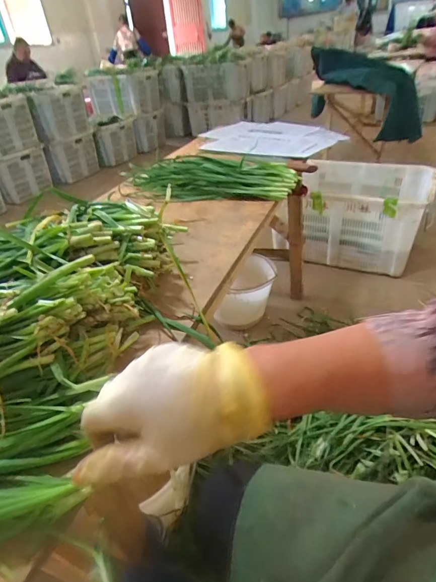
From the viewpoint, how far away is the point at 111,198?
0.97 metres

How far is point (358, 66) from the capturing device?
2057mm

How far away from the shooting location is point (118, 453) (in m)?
0.24

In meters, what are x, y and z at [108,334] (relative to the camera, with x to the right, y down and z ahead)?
(-0.119, 0.047, 0.395)

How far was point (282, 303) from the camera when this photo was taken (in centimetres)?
163.3

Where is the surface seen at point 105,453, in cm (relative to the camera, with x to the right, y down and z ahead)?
(-7.5, 10.9, 24.4)

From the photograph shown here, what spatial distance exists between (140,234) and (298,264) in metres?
1.13

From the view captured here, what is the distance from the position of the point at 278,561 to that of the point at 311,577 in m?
0.04

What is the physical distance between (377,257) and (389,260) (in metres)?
0.06

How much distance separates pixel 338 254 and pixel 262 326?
0.60 metres

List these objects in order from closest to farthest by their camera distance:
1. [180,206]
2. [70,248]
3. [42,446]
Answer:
[42,446]
[70,248]
[180,206]

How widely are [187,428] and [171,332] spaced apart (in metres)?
0.25

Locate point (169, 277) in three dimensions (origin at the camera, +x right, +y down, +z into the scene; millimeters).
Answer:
(-80, -23, 595)

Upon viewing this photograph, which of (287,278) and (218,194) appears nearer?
(218,194)

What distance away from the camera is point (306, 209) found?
1792 mm

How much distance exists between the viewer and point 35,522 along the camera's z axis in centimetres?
28.9

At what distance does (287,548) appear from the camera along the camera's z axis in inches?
14.96

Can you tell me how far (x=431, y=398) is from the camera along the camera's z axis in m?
0.26

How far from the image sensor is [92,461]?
9.55 inches

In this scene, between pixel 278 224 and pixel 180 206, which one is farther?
pixel 278 224

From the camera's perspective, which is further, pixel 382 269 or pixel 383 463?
pixel 382 269

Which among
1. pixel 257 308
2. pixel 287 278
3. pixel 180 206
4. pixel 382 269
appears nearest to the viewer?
pixel 180 206

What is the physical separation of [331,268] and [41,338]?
1716 millimetres
